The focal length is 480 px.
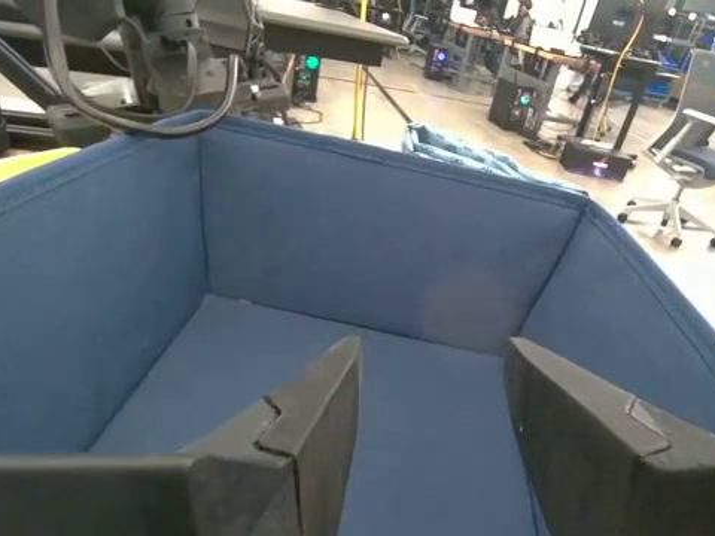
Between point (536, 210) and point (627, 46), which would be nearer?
point (536, 210)

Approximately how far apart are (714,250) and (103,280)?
352.9 cm

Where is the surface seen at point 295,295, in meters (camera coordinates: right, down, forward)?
(-0.045, 0.021, 0.368)

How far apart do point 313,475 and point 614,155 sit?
4096 mm

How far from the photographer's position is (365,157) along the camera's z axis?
319 mm

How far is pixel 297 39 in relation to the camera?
929mm

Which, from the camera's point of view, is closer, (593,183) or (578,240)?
(578,240)

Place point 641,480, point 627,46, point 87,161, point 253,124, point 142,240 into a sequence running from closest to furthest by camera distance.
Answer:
point 641,480 → point 87,161 → point 142,240 → point 253,124 → point 627,46

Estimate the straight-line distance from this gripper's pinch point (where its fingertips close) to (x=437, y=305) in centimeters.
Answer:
25.4

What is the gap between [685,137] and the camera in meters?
2.740

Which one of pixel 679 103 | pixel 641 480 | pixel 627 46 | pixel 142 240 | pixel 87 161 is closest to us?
pixel 641 480

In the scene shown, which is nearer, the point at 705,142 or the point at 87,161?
the point at 87,161

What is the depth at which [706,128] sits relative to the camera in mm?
2692

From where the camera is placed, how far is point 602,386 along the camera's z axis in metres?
0.077

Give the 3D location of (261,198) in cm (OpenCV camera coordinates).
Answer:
(-6.5, -4.8, 34.1)

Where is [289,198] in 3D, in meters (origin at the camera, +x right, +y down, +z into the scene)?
(-0.046, -0.048, 0.339)

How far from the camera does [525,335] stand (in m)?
0.349

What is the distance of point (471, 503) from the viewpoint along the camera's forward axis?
251 millimetres

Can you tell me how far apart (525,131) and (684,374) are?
14.841 ft

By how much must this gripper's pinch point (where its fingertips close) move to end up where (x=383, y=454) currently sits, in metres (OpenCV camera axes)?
(-0.004, 0.087, 0.164)

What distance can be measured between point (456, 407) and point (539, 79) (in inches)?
177.47

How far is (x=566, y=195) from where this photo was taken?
1.008ft

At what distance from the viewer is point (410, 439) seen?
11.20 inches

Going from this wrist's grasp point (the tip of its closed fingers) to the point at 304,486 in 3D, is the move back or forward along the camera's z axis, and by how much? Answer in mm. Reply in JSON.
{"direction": "back", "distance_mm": 48}

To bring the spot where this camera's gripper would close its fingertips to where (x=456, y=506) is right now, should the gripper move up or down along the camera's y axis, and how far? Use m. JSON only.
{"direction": "down", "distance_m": 0.107}

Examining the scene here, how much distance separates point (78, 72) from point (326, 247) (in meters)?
0.730

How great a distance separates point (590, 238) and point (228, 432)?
284mm
